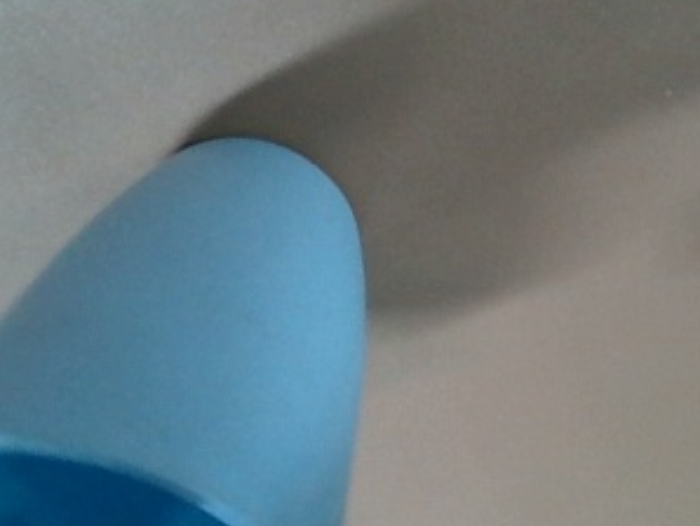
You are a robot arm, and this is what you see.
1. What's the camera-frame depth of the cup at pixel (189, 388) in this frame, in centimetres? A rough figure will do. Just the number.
14
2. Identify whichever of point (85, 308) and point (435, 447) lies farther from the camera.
point (435, 447)
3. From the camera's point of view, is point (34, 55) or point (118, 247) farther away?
point (34, 55)
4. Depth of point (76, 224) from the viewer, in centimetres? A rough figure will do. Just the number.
24
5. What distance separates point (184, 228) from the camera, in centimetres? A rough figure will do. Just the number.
17
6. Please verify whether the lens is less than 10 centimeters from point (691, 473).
No
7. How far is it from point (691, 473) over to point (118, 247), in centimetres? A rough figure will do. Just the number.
18
